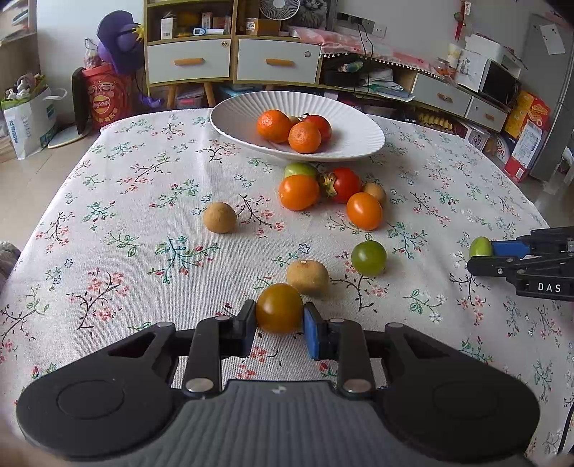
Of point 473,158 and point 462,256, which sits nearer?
point 462,256

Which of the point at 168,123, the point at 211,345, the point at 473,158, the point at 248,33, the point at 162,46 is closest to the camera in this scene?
the point at 211,345

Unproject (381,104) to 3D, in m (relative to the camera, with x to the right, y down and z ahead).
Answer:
(0.538, -0.739, 1.189)

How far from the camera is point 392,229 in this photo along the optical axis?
236 millimetres

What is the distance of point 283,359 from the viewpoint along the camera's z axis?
5.87 inches

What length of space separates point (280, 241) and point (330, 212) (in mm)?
63

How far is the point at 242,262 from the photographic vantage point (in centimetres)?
19.6

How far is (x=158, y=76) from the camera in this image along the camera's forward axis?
889mm

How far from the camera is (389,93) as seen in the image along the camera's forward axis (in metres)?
1.085

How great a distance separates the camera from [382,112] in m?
1.229

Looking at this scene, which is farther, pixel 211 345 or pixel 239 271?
pixel 239 271

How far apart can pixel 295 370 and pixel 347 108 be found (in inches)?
13.52

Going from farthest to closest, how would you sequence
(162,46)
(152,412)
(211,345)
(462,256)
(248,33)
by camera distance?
(248,33) → (162,46) → (462,256) → (211,345) → (152,412)

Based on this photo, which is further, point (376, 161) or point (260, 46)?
point (260, 46)

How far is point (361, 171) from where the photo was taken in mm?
292

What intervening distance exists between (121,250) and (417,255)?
0.822ft

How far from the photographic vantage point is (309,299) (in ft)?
0.589

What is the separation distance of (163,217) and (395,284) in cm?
20.1

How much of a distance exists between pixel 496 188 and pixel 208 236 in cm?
46.9

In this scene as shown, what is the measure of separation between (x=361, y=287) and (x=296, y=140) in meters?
0.177

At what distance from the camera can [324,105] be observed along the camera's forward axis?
0.351 metres

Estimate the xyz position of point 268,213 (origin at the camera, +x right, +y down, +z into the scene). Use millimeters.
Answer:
(-9, -28, 234)

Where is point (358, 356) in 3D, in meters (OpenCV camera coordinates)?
(0.025, 0.034, 0.075)
